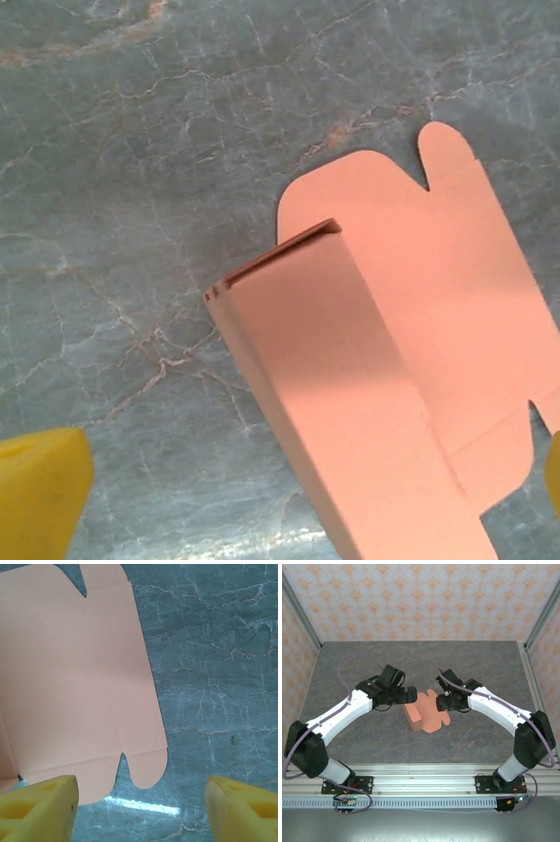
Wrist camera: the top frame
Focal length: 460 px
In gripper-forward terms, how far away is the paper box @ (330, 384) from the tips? About 1.7 in.
